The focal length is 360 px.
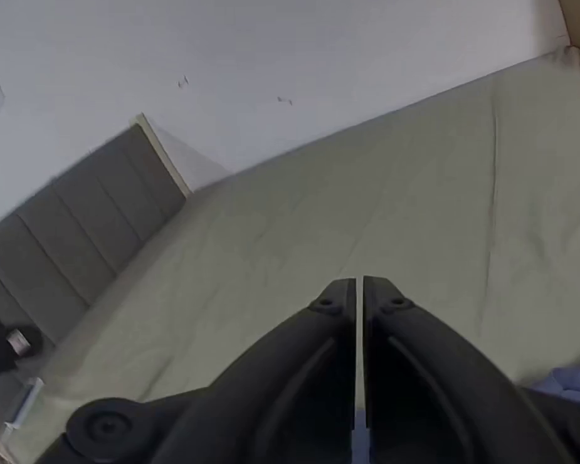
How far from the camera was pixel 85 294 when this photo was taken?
98.5 cm

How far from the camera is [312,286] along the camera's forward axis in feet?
1.80

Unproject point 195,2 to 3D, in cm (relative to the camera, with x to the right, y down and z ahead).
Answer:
(-34.9, -72.9, 99.0)

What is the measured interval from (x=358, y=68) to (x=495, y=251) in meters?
0.79

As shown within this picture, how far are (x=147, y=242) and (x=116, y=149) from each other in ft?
1.12

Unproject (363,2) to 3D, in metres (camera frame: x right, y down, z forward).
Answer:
(0.197, -0.648, 0.848)

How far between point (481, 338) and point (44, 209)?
3.612 feet

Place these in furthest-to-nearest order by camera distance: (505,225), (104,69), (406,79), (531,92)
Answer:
(104,69), (406,79), (531,92), (505,225)

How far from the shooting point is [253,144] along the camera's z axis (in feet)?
4.12

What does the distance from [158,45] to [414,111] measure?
0.93 metres

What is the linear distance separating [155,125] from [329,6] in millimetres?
840

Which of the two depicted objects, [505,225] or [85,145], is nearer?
[505,225]

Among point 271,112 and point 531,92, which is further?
point 271,112

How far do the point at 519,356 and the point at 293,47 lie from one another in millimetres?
1018

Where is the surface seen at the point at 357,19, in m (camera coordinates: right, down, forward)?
(0.182, -0.610, 0.886)

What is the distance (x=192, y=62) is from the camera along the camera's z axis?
1128 millimetres

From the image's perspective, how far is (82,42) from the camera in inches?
47.98

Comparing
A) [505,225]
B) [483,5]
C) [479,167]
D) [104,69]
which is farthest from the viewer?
[104,69]

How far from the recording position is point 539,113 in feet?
1.81

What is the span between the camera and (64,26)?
1.20 m

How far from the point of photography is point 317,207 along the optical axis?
2.476 feet

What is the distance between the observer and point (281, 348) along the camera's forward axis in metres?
0.08

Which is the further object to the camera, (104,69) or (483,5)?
(104,69)
